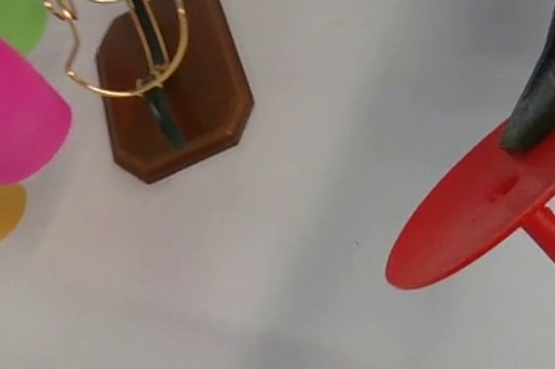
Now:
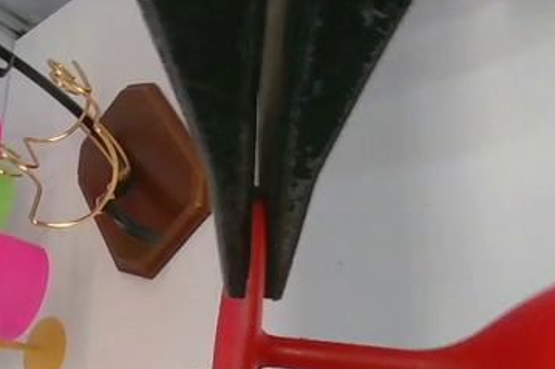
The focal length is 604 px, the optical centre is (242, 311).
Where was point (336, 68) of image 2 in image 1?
moved
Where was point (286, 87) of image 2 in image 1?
moved
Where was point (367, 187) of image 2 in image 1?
[406, 183]
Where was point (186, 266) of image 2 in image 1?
[191, 186]
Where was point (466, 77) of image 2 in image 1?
hidden
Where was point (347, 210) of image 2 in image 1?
[379, 197]
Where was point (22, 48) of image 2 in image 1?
out of view
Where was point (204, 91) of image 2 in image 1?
moved
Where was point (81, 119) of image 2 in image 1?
out of view
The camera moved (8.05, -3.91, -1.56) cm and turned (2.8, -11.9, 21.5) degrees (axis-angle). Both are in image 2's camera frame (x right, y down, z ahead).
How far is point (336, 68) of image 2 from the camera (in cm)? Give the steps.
In image 1: it moved, so can't triangulate
Depth by eye ≈ 9.5 cm
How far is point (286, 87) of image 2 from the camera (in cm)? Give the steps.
In image 1: it moved, so can't triangulate
Depth by eye ≈ 9.8 cm
